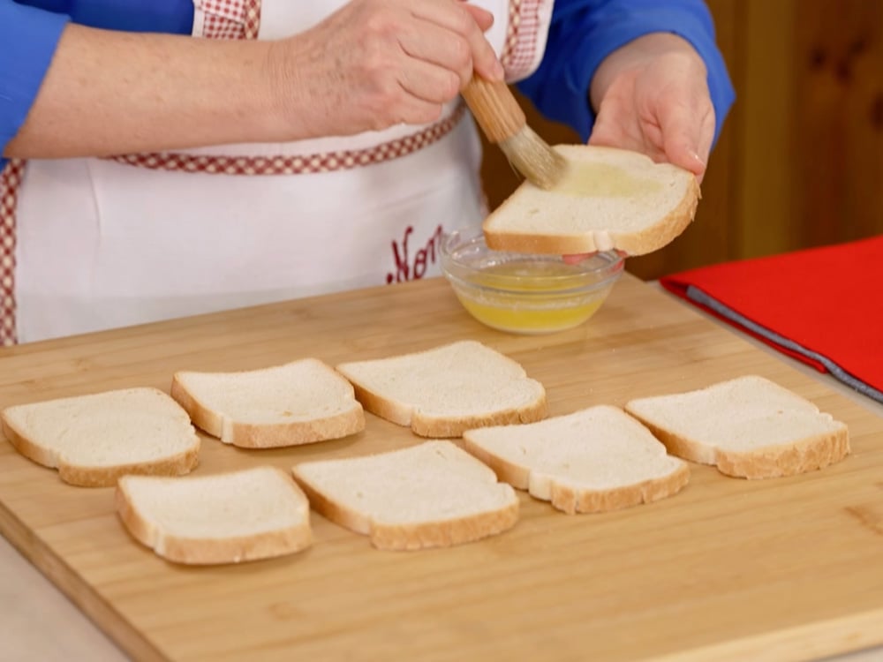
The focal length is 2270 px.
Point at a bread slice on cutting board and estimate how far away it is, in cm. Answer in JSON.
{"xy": [745, 428], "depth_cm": 126.5}
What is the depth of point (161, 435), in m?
1.251
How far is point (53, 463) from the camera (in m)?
1.233
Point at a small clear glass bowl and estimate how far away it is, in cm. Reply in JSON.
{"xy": [525, 284], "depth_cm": 142.1}
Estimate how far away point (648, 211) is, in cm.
139.3
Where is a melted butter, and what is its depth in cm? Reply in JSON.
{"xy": [534, 300], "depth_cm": 140.4}
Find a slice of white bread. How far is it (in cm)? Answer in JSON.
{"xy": [581, 460], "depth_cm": 123.0}
